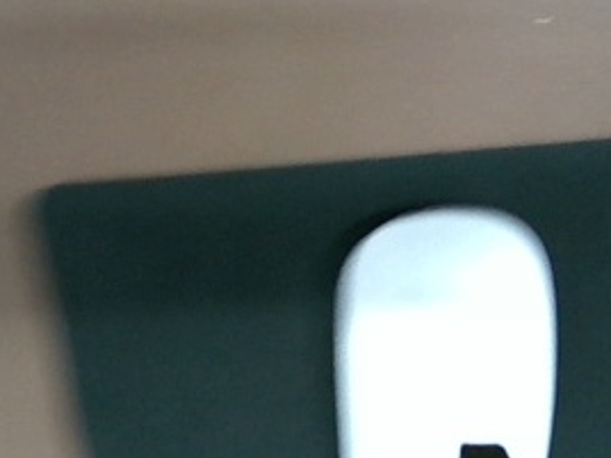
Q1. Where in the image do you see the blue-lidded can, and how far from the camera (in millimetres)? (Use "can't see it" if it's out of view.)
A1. can't see it

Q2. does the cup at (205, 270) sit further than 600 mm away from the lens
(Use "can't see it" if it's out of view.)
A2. can't see it

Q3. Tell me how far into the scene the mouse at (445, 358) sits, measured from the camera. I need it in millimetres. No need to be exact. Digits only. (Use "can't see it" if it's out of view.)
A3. 278

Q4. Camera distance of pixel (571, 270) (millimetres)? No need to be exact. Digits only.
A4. 275

